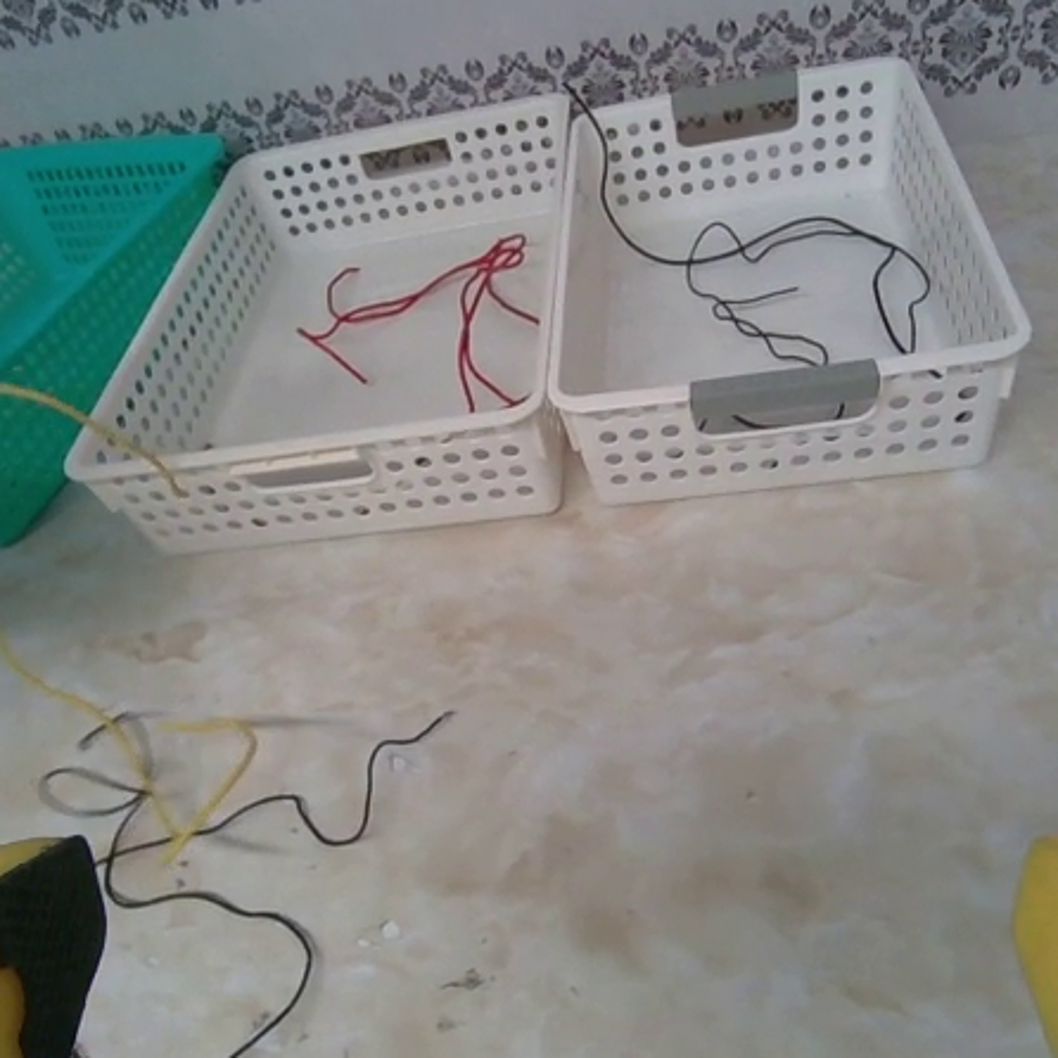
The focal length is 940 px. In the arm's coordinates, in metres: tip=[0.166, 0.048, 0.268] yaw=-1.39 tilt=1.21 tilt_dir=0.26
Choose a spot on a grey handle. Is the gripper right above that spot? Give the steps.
Grey handle: pixel (765, 397)
Where the gripper would land: below the image
Error right in the image ≈ 0.056 m
Error up in the image ≈ 0.279 m
Image right, in the arm's axes = (cos(yaw), sin(yaw)) = (cos(-1.39), sin(-1.39)) = (0.180, -0.984)
Image up, in the arm's axes = (-sin(yaw), cos(yaw)) = (0.984, 0.180)
Move = error right × image right + error up × image up = 0.056 × (0.180, -0.984) + 0.279 × (0.984, 0.180) = (0.285, -0.005) m
Goal = tip + move = (0.166, 0.048) + (0.285, -0.005) = (0.451, 0.043) m
Length of the move = √(0.285² + (-0.005)²) = 0.285 m
Lined up (within 0.02 m)? 0.285 ≥ 0.02, so no
